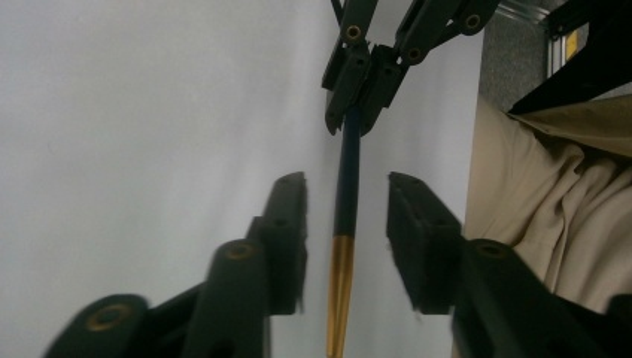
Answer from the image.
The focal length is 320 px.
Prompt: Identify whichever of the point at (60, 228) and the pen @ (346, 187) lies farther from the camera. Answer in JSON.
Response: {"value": "point at (60, 228)"}

